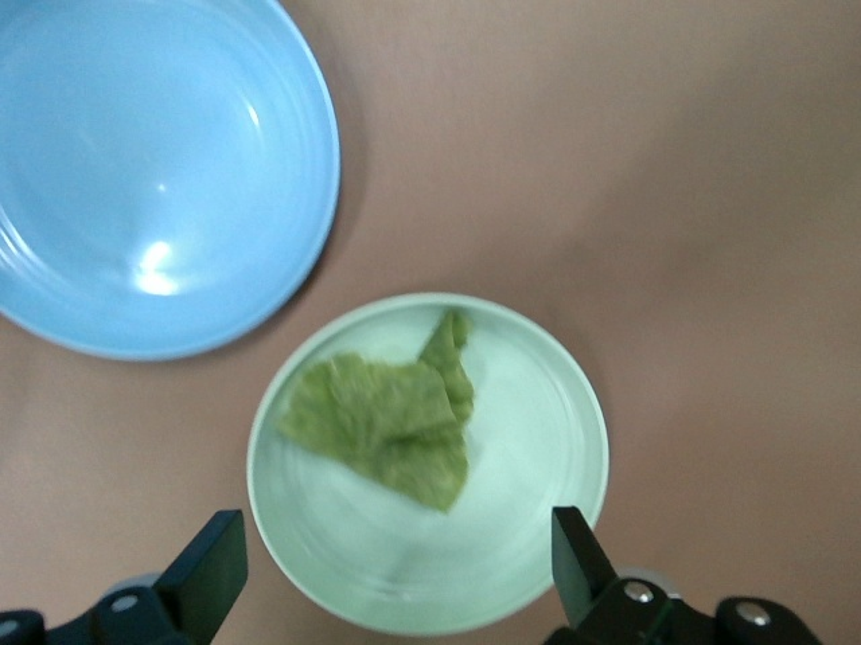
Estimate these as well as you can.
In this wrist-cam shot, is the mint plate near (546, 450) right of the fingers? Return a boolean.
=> true
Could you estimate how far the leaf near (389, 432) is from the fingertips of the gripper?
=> The distance separating the leaf near (389, 432) from the fingertips is 119 mm.
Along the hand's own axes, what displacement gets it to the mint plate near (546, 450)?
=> In the end effector's own frame, reaching the mint plate near (546, 450) takes a move of 78 mm right, 30 mm down and 137 mm forward.
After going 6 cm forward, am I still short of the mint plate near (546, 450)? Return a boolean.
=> true
